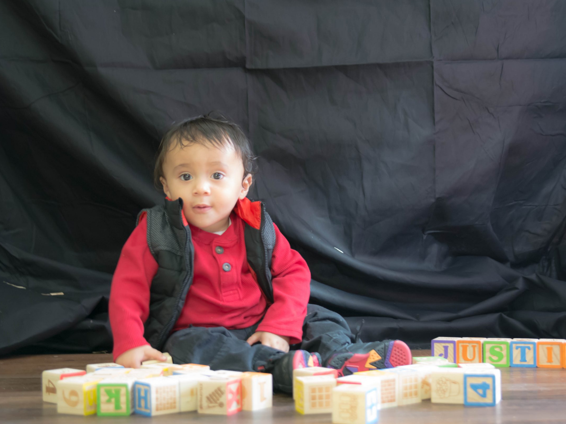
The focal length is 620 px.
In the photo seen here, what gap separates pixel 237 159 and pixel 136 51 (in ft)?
1.91

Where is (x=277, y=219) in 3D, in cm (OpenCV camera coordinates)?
(-2, 2, 191)

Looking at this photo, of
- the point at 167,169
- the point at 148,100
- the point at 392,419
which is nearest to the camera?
the point at 392,419

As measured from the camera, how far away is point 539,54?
6.33 ft

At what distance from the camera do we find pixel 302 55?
190 cm

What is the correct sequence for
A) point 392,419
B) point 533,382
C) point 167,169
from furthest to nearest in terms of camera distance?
point 167,169 > point 533,382 > point 392,419

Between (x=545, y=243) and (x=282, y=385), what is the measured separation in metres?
1.21

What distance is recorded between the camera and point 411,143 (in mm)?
1960

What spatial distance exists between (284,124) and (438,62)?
0.51 metres

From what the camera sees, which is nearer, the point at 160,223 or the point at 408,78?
the point at 160,223

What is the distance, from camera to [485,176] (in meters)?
1.97

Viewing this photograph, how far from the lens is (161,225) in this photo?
1486 mm

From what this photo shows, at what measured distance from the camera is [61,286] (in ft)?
6.18

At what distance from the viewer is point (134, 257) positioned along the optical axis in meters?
1.46

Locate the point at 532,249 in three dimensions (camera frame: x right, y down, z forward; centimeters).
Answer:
(82, 12, 204)

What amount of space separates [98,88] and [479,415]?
1.40m

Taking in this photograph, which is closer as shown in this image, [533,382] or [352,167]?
[533,382]

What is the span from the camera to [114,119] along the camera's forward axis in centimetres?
190

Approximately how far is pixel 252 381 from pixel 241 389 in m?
0.03

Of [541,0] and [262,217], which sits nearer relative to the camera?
[262,217]

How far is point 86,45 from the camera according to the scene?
183cm

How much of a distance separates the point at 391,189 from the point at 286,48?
0.55 m

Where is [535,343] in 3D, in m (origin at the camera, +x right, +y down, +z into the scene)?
(0.59, 0.31, 1.44)
